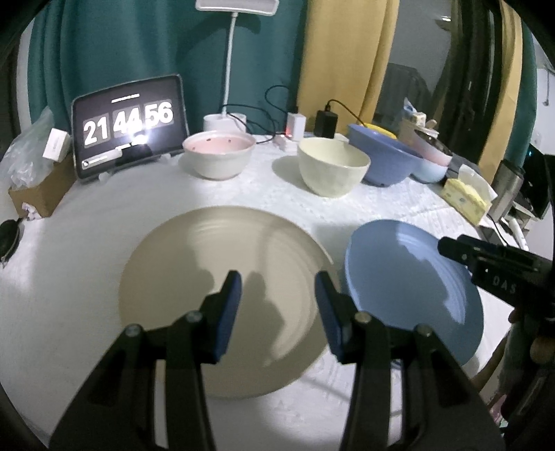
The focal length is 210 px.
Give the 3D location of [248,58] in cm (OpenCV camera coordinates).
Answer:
(-5.7, -34.8, 34.6)

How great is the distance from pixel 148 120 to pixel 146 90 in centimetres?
6.8

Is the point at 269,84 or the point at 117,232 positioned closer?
the point at 117,232

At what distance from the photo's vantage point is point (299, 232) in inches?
8.73

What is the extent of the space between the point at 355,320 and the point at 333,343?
13 millimetres

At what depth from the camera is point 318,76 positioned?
0.40 metres

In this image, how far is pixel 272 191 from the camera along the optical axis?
1.038 ft

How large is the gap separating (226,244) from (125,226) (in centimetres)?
14.0

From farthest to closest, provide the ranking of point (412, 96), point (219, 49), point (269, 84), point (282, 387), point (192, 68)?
point (412, 96) → point (269, 84) → point (192, 68) → point (219, 49) → point (282, 387)

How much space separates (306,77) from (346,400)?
544mm

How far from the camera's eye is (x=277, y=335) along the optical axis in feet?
0.51

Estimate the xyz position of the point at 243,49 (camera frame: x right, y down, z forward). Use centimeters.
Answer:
(-6.6, -35.8, 32.6)

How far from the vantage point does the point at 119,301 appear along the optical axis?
5.07 inches

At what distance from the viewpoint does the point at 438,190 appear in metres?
0.40

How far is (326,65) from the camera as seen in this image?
0.38 meters

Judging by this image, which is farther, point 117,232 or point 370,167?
point 370,167

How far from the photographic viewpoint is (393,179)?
13.27 inches

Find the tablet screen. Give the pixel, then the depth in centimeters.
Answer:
(129,126), 30.3 centimeters

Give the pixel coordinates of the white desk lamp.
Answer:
(236, 5)
